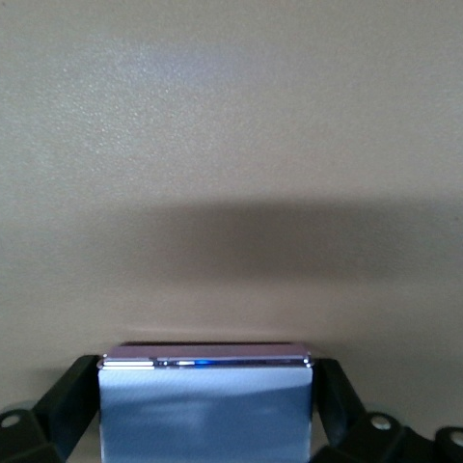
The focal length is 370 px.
How far am I from the phone at x=206, y=410, measured at the fingertips? Answer in m.

~0.039 m.

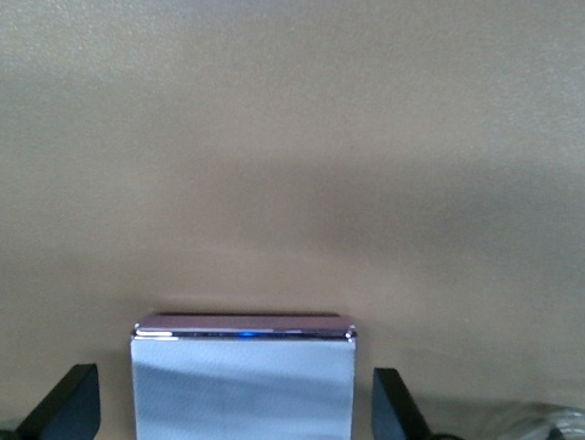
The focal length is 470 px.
How far am I from the phone at x=242, y=402, measured at the fingertips? Answer in m.

~0.008 m.

